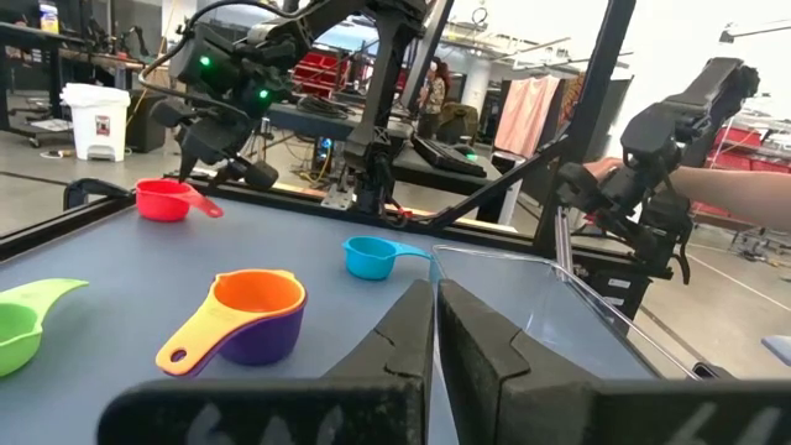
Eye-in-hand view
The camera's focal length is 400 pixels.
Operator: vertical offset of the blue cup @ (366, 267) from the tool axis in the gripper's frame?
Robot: down: 17.8cm
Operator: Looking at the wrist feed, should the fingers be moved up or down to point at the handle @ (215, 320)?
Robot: down
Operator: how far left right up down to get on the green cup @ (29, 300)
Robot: left: 30.7cm, then down: 10.9cm
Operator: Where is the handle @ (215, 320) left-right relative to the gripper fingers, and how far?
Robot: left: 14.9cm
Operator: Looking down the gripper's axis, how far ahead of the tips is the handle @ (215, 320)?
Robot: around 16.2cm
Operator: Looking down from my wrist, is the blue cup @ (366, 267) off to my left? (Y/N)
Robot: Y
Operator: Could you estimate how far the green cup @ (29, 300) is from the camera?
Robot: around 31.7cm
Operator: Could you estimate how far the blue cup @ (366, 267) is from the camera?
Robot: around 53.2cm
